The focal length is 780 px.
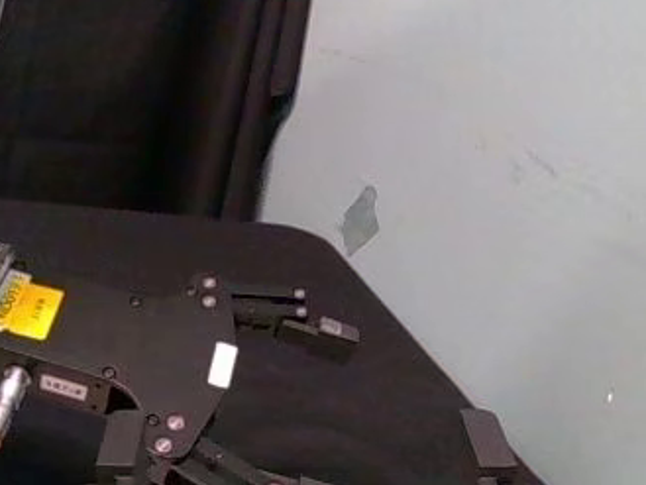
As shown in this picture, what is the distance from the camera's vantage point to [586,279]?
508 mm

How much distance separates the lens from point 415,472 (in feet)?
1.610

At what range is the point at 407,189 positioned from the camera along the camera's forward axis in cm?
69.7

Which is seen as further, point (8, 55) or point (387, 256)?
point (8, 55)

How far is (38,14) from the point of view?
0.803 metres

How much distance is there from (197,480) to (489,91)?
419mm

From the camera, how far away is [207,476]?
272mm

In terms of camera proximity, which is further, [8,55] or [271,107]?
[271,107]

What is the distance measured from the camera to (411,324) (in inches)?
26.78

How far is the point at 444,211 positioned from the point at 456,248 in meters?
0.035

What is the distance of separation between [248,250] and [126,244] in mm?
119

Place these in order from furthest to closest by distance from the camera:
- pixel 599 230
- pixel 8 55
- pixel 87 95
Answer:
pixel 87 95 > pixel 8 55 > pixel 599 230

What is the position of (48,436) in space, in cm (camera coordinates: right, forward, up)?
(-15.4, 42.9, -10.9)

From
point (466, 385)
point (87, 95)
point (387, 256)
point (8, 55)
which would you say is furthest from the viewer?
point (87, 95)

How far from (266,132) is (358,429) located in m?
0.520

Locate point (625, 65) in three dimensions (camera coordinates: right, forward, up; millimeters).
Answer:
(186, 484, 109)

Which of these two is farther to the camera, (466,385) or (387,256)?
(387,256)

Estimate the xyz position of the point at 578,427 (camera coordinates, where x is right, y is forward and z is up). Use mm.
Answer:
(160, 507, -116)

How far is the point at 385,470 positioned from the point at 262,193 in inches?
22.05

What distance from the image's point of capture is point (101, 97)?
2.893 feet

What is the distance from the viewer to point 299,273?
28.40 inches

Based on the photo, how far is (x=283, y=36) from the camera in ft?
2.942

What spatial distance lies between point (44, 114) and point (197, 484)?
685mm
